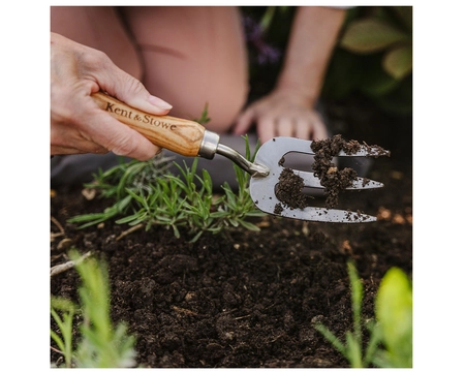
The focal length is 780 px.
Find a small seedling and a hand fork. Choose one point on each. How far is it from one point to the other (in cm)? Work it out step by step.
Small seedling: at (172, 198), depth ≈ 73.8 cm
Hand fork: at (259, 168), depth ≈ 69.1 cm
Offset across the image ≈ 8.6 cm
Depth offset = 73.8 - 69.1 = 4.7 cm
Total distance = √(offset across the image² + depth offset²) = √(8.6² + 4.7²) = 9.8 cm
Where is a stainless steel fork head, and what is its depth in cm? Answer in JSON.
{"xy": [309, 179], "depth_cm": 70.0}
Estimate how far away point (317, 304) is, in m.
0.701
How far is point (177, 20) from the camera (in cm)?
90.8
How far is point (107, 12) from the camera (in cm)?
86.0
